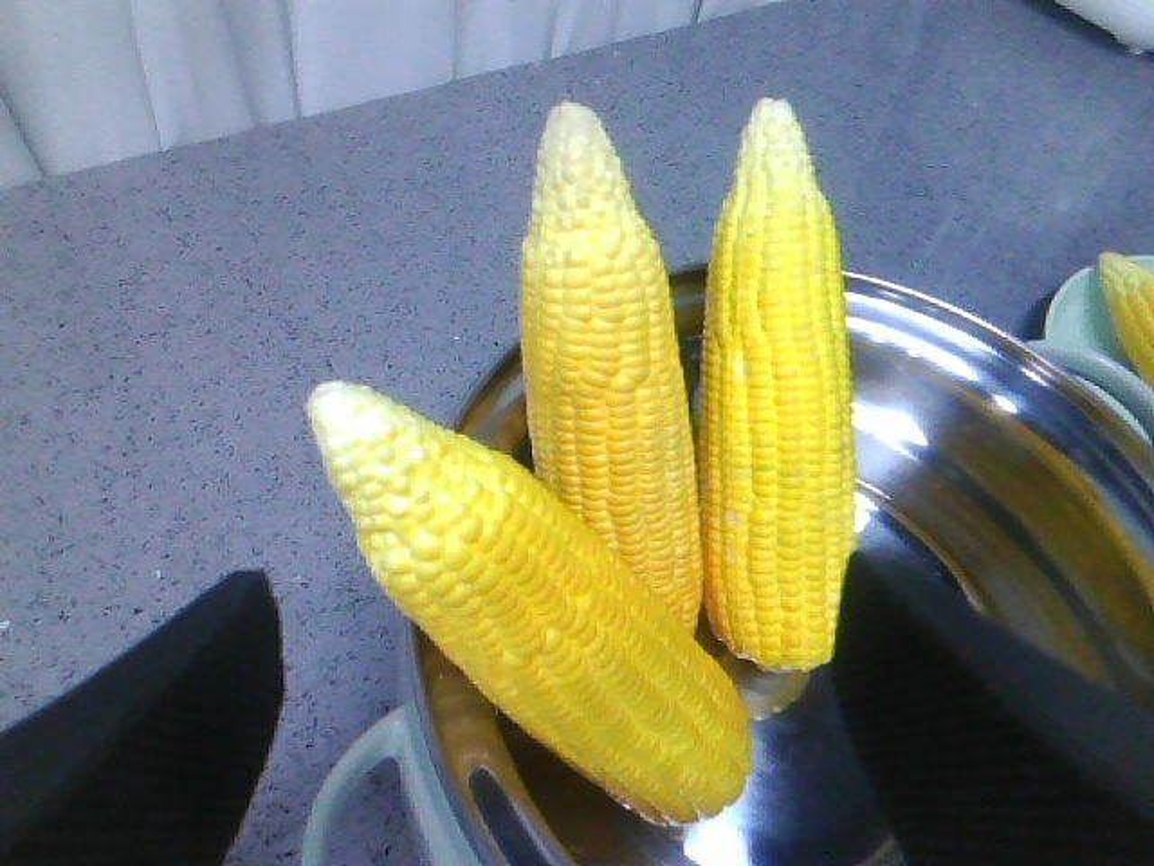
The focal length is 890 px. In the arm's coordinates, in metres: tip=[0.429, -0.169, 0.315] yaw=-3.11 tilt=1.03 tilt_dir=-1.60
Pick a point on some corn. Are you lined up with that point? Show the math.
Corn: pixel (527, 599)
Going straight down, the gripper lands at: (501, 804)
Offset right in the picture ≈ 0.001 m
Offset up in the picture ≈ 0.033 m
Picture right, in the arm's axes = (cos(yaw), sin(yaw)) = (cos(-3.11), sin(-3.11)) = (-1.000, -0.032)
Picture up, in the arm's axes = (-sin(yaw), cos(yaw)) = (0.032, -1.000)
Move = offset right × picture right + offset up × picture up = 0.001 × (-1.000, -0.032) + 0.033 × (0.032, -1.000) = (0.000, -0.033) m
New position = tip + move = (0.429, -0.169) + (0.000, -0.033) = (0.429, -0.202) m
Distance to move = √(0.000² + (-0.033)²) = 0.033 m
Lined up (within 0.02 m)? 0.033 ≥ 0.02, so no
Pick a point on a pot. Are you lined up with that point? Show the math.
Pot: pixel (1007, 486)
Going straight down, the gripper lands at: (501, 804)
Offset right in the picture ≈ 0.173 m
Offset up in the picture ≈ 0.112 m
Picture right, in the arm's axes = (cos(yaw), sin(yaw)) = (cos(-3.11), sin(-3.11)) = (-1.000, -0.032)
Picture up, in the arm's axes = (-sin(yaw), cos(yaw)) = (0.032, -1.000)
Move = offset right × picture right + offset up × picture up = 0.173 × (-1.000, -0.032) + 0.112 × (0.032, -1.000) = (-0.169, -0.118) m
New position = tip + move = (0.429, -0.169) + (-0.169, -0.118) = (0.260, -0.287) m
Distance to move = √((-0.169)² + (-0.118)²) = 0.206 m
Lined up (within 0.02 m)? 0.206 ≥ 0.02, so no
